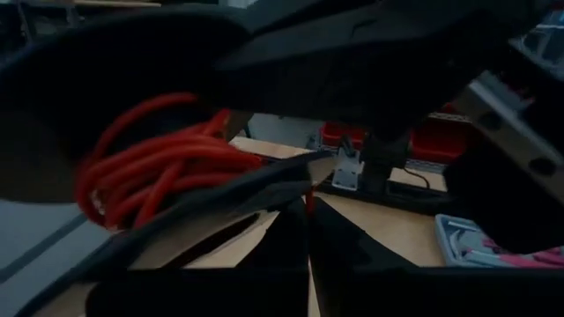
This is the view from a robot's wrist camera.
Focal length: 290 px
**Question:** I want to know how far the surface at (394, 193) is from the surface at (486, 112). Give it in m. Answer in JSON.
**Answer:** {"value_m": 0.514}

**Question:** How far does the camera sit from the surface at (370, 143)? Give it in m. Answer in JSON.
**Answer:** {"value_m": 0.524}

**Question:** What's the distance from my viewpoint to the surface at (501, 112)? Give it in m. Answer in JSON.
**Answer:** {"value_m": 0.092}

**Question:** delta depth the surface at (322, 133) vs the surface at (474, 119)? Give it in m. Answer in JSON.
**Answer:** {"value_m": 1.808}

